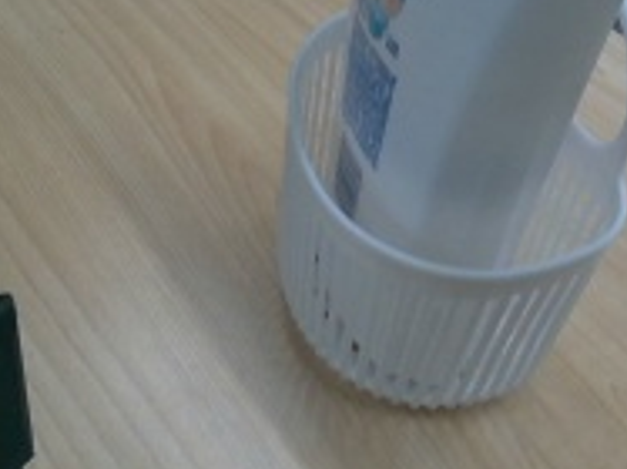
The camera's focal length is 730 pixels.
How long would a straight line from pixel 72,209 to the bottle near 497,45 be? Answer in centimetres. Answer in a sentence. The straight-line distance between pixel 72,209 and the bottle near 497,45 is 21.8 centimeters.
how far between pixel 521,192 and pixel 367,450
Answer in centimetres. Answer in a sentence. In the real scene, pixel 521,192 and pixel 367,450 are separated by 10.9 centimeters, point to point.
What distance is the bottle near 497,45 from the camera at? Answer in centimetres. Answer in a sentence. Along the camera's viewing axis, the bottle near 497,45 is 17.5 centimeters out.
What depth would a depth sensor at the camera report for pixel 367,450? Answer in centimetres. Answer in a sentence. Along the camera's viewing axis, pixel 367,450 is 25.6 centimeters out.
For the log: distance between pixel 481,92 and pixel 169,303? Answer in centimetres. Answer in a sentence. The actual distance between pixel 481,92 and pixel 169,303 is close to 16.3 centimeters.
